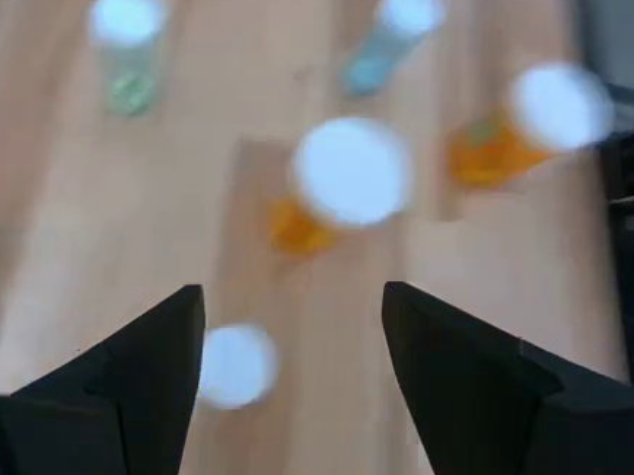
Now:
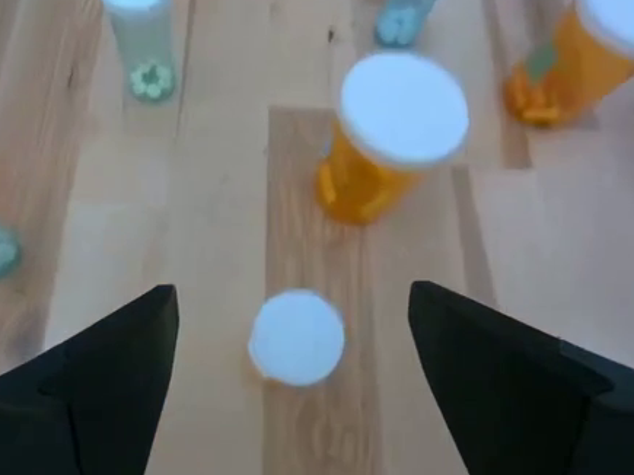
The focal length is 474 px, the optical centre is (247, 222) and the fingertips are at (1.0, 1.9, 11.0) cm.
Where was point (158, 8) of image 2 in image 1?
[148, 40]
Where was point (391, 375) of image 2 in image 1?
[309, 399]
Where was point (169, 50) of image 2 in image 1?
[152, 63]
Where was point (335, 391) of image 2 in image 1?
[259, 411]
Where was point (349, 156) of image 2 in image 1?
[301, 206]
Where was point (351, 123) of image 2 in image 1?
[307, 179]
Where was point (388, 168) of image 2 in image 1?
[331, 223]
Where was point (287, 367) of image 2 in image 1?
[220, 393]
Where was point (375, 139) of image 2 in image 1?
[323, 196]
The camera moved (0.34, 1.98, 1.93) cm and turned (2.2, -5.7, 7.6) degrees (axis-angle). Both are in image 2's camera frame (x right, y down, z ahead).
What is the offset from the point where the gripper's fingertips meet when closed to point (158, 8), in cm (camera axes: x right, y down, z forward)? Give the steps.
Same point in image 1: (148, 40)
Lens distortion: small
With the camera's turn undone = (148, 40) rotated by (-2.2, 5.7, -7.6) degrees = (176, 75)
Parallax in y = 75 − 8 = 67 px
Pixels from centre = 75 − 222 = -147 px
Depth = (focal length × move down − pixels from centre × move ahead) / parallax = (474 × 1.98 − (-147) × 1.93) / 67 = (938.52 − (-283.71)) / 67 = 1222.23 / 67 = 18.2 cm
Right of the camera = (x − centre x) × depth / focal length = (158 − 247) × 18.2 / 474 = -3.4 cm
Down from the camera = (y − centre y) × depth / focal length = (8 − 222) × 18.2 / 474 = -8.2 cm
Offset = (right, down, depth) − fingertips = (-3.4, -8.2, 18.2) − (1.0, 1.9, 11.0) = (-4.4, -10.1, 7.2) cm
Between the fingers? no
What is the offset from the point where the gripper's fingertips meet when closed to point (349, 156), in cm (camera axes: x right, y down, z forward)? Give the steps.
Same point in image 1: (301, 206)
Lens distortion: small
With the camera's turn undone = (301, 206) rotated by (-2.2, 5.7, -7.6) degrees = (348, 214)
Parallax in y = 214 − 156 = 58 px
Pixels from centre = 214 − 222 = -8 px
Depth = (focal length × move down − pixels from centre × move ahead) / parallax = (474 × 1.98 − (-8) × 1.93) / 58 = (938.52 − (-15.44)) / 58 = 953.96 / 58 = 16.4 cm
Right of the camera = (x − centre x) × depth / focal length = (349 − 247) × 16.4 / 474 = 3.5 cm
Down from the camera = (y − centre y) × depth / focal length = (156 − 222) × 16.4 / 474 = -2.3 cm
Offset = (right, down, depth) − fingertips = (3.5, -2.3, 16.4) − (1.0, 1.9, 11.0) = (2.5, -4.2, 5.4) cm
Between the fingers? no
